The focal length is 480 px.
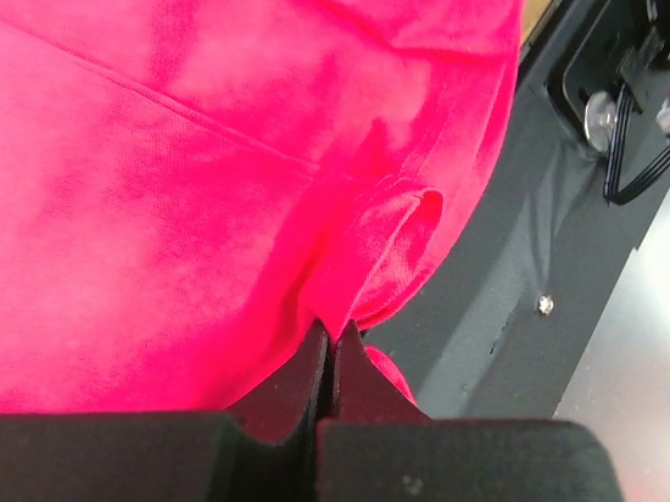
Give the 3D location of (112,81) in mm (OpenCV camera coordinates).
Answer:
(-64, -49, 141)

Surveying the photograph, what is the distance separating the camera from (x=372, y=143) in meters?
0.173

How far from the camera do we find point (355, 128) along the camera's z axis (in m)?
0.172

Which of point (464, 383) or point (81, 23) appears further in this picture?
point (464, 383)

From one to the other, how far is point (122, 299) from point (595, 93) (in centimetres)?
23.5

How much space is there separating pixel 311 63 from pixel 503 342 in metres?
0.149

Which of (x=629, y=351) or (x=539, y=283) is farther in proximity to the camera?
(x=629, y=351)

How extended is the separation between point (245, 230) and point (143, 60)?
5.8cm

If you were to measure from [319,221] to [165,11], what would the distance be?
0.078 m

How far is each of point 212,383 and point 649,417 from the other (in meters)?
0.277

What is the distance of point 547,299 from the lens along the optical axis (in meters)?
0.231

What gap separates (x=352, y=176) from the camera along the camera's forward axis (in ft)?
0.559

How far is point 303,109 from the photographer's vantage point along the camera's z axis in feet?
0.541

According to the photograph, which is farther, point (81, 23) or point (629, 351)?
point (629, 351)

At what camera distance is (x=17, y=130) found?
131 millimetres

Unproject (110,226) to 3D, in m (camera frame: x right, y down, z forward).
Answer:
(-0.066, -0.007, 0.143)

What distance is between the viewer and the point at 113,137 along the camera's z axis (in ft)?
0.465

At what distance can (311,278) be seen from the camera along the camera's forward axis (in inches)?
5.92

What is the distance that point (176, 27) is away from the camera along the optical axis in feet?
0.482

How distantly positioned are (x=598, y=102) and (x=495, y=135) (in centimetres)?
10.0

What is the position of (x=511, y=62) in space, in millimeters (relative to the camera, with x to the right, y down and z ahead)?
(66, -71, 178)

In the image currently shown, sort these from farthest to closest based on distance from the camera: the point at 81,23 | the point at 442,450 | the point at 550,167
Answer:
the point at 550,167 > the point at 81,23 > the point at 442,450

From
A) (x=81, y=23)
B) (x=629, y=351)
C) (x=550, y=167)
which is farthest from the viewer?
(x=629, y=351)
